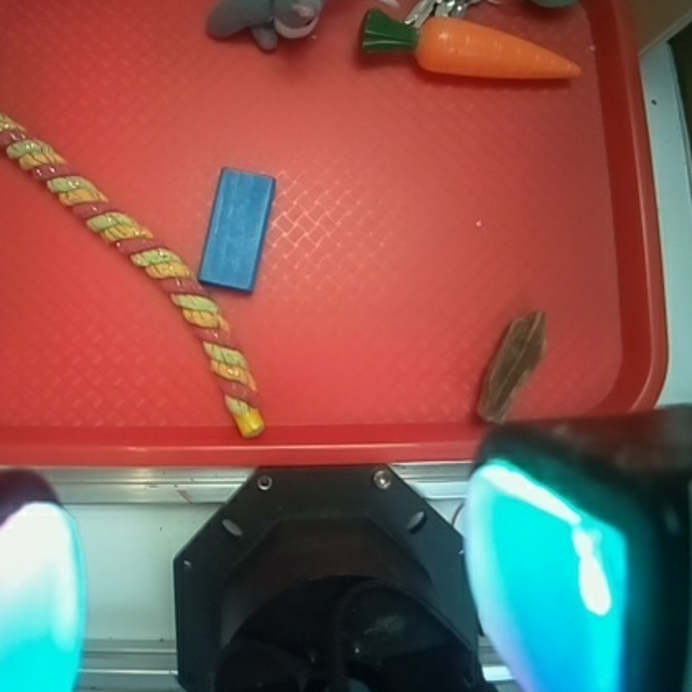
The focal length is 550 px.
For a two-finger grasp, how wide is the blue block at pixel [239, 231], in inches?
1.1 in
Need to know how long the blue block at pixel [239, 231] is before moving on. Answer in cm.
6.3 cm
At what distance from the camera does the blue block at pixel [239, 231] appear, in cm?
28.7 cm
